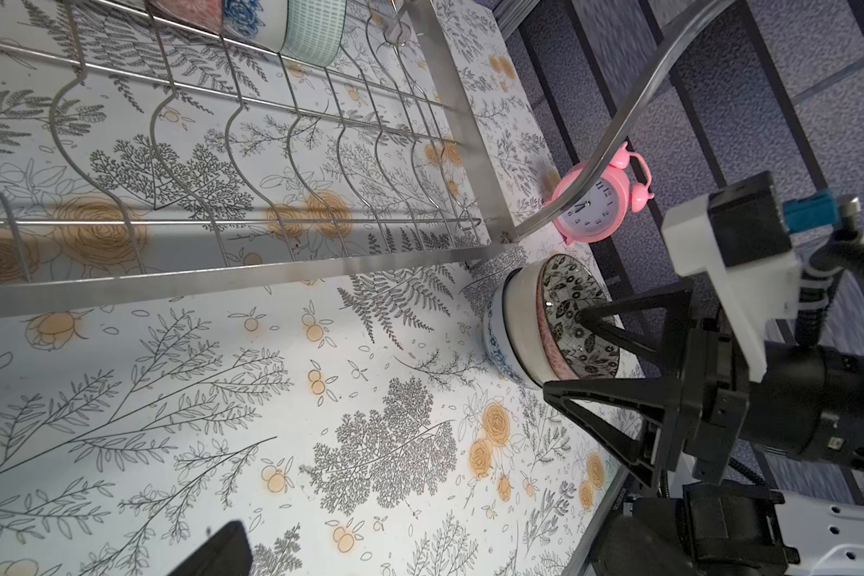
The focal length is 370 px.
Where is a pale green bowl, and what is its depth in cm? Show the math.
Pixel: (313, 28)
Edges: (287, 28), (342, 34)
Apparent size = sqrt((342 - 287)**2 + (34 - 28)**2) = 55 px
True size ~ 3.5 cm
Distance from the camera = focal length * true size / apparent size = 370 * 3.5 / 55 = 23.5 cm
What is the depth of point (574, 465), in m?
0.429
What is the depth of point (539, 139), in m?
0.629
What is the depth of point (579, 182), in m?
0.308
